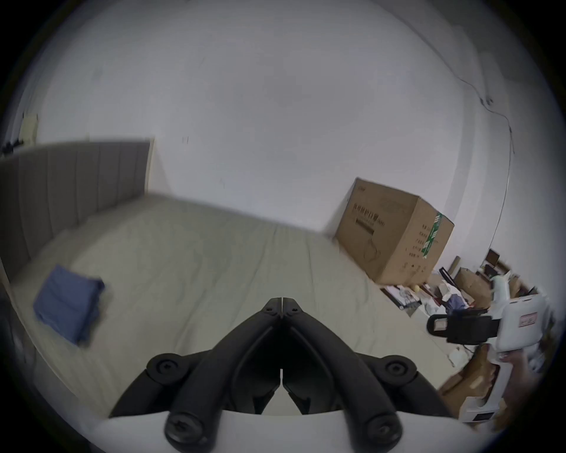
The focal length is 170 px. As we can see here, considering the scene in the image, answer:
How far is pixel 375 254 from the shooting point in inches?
32.64

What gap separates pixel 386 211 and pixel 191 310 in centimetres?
97.7

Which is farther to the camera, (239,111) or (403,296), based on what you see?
(239,111)

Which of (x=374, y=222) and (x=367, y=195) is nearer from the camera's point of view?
(x=374, y=222)

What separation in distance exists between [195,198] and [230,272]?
2.530 ft

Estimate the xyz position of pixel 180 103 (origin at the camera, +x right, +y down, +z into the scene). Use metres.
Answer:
(-0.693, -0.830, 0.780)

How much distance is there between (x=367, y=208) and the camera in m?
0.993

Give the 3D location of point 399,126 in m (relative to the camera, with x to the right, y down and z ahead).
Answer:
(0.985, -0.858, 1.024)

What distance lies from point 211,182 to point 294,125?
26.40 inches

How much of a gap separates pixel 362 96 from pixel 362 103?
0.200 ft

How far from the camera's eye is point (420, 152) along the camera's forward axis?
1.130 m

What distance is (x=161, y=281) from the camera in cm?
37.7

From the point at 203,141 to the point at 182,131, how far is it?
0.185 metres

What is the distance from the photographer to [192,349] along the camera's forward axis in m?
0.250

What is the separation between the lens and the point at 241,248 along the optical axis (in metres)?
0.692

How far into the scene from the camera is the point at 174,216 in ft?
2.462

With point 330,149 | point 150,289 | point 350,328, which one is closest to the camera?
point 150,289

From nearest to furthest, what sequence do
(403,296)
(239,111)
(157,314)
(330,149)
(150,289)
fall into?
(157,314) → (150,289) → (403,296) → (239,111) → (330,149)

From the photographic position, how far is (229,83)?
789 millimetres

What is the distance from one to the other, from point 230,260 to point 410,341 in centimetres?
74.8

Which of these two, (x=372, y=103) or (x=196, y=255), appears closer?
(x=196, y=255)

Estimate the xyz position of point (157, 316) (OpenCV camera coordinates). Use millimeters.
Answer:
(-290, 207, 278)

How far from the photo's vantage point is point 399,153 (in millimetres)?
1124
